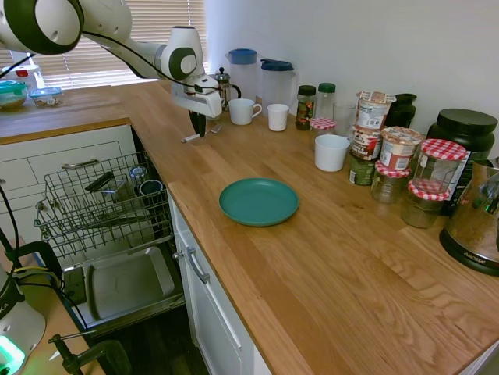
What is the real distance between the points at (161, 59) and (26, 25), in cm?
39.9
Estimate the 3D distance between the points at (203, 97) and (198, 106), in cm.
6.0
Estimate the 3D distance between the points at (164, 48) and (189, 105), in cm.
22.2
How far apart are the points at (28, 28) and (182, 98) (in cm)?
59.0
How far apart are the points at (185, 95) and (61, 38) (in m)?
0.543
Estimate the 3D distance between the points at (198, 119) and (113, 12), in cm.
46.3
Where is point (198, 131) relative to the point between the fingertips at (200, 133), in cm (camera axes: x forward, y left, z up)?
-1.0, 0.7, 0.6
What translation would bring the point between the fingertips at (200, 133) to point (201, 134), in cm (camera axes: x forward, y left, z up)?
-1.4, -0.5, -0.5
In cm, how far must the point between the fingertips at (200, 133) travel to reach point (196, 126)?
3.3
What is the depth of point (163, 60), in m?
0.791
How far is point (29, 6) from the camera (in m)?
0.410
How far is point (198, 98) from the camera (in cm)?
95.1
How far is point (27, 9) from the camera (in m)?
0.410
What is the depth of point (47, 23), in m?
0.427
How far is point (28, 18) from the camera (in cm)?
41.4
